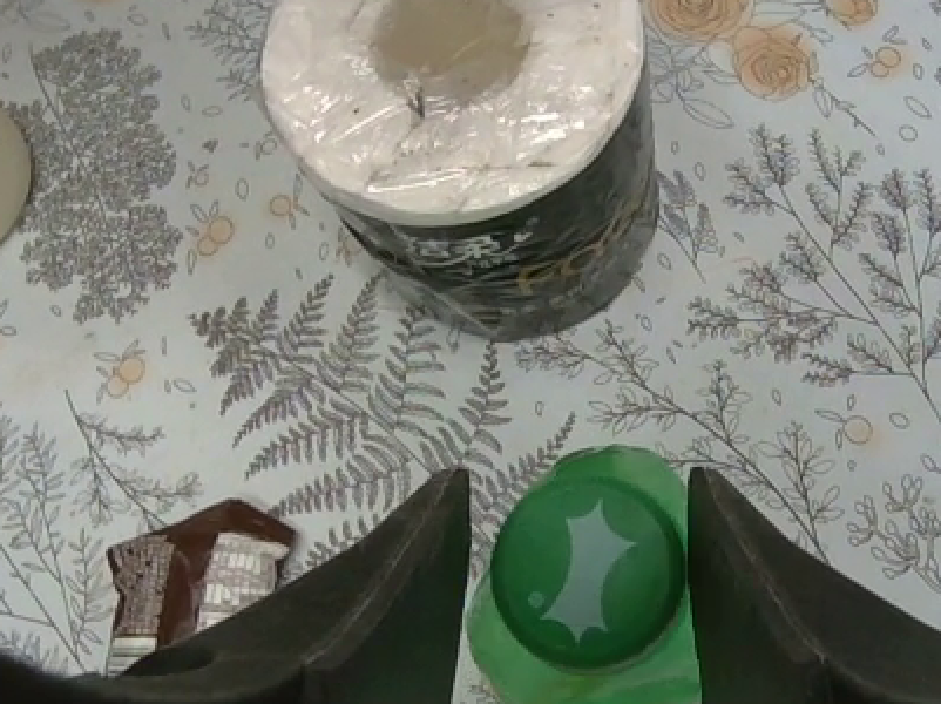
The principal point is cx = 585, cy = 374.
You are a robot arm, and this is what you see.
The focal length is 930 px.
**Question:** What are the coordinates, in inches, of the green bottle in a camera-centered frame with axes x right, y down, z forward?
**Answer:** (0.0, 1.4, 5.2)

